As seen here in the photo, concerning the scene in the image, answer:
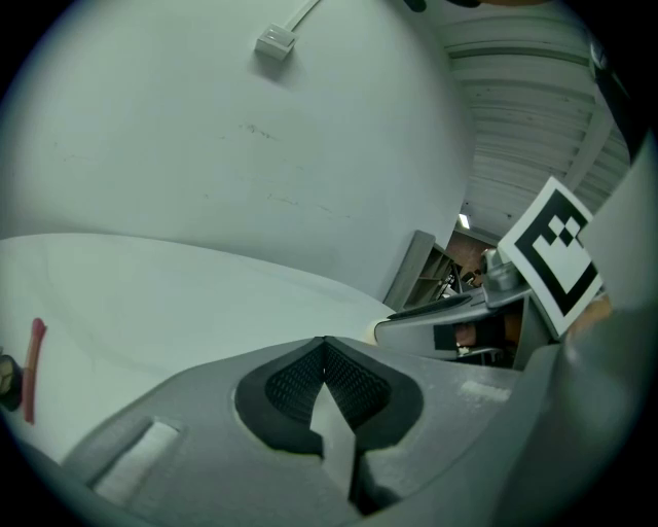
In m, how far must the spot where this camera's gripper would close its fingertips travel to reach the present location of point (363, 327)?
0.192

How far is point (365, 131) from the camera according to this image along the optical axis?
0.449m

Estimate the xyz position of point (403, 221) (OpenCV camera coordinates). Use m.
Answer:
(0.417, -0.217, 0.780)

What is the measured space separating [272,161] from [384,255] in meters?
0.667

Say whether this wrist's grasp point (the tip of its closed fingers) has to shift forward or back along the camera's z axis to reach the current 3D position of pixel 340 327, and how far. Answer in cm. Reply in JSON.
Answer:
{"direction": "forward", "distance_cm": 14.6}

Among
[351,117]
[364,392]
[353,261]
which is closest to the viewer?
[364,392]

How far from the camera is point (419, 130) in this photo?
1.911ft

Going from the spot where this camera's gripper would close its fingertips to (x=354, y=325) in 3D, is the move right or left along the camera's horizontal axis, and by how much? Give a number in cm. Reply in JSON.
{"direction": "right", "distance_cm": 4.3}

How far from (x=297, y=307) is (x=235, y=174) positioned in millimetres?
348

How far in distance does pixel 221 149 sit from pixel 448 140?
136.3 centimetres

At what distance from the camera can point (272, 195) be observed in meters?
0.395

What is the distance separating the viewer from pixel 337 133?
1.333 feet

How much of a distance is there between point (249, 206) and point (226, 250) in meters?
0.135

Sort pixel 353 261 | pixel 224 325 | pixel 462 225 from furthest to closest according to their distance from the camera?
pixel 462 225 > pixel 353 261 > pixel 224 325

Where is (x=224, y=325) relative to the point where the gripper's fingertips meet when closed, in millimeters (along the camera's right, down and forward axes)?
(-141, 30, 62)

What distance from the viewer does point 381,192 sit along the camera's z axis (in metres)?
0.611

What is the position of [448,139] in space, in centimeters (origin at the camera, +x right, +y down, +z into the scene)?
(87.1, -87.4, 76.4)

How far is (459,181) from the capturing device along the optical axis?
1.076 metres

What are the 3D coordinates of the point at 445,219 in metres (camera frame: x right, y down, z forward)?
(1.049, -0.370, 1.151)

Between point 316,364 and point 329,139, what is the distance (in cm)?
54.2

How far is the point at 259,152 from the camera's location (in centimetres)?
32.9

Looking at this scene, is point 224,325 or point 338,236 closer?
point 224,325

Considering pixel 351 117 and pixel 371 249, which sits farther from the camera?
pixel 371 249

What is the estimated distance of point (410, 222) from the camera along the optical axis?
828 mm

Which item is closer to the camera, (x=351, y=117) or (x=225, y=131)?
(x=225, y=131)

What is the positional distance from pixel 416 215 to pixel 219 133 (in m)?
0.982

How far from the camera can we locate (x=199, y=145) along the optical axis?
0.247 m
